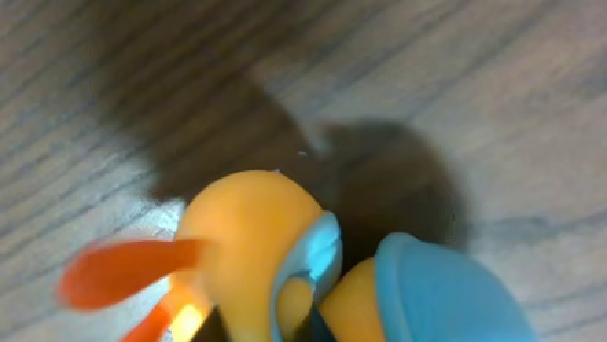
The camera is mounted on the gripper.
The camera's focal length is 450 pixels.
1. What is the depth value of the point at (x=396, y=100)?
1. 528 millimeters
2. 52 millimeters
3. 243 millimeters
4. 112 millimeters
4. 112 millimeters
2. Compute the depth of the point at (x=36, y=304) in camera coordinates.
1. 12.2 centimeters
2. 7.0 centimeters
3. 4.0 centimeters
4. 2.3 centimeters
1. 12.2 centimeters
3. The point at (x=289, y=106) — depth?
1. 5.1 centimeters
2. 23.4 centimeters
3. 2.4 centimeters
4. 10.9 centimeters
4. 10.9 centimeters
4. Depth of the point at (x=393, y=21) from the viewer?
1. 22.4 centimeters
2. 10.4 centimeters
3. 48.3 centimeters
2. 10.4 centimeters
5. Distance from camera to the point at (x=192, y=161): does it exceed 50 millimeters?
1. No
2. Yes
2. Yes
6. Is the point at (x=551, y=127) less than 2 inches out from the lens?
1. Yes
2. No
2. No
